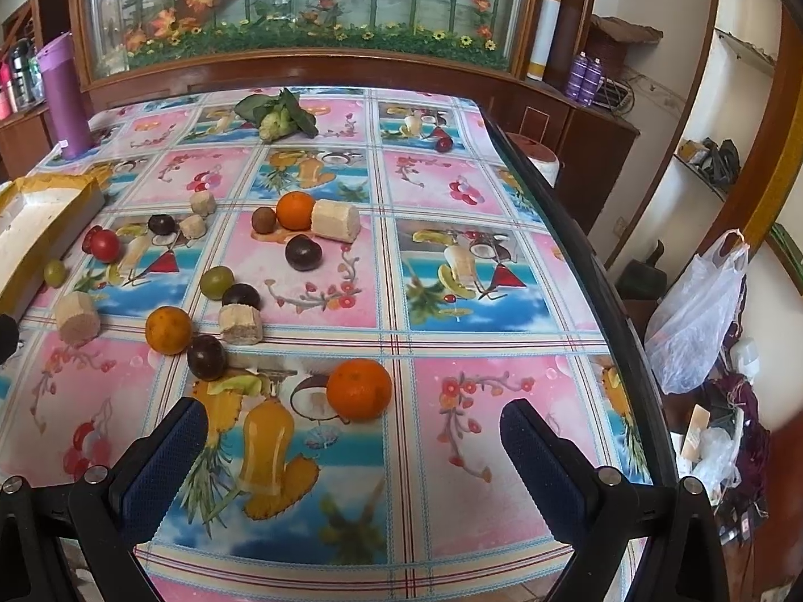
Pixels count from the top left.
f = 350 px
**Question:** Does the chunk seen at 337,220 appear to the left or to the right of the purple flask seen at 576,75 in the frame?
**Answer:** left

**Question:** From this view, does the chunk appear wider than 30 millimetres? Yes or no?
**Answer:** Yes.

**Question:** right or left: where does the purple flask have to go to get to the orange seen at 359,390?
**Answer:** left

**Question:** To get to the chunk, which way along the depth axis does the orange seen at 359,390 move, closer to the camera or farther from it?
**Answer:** farther

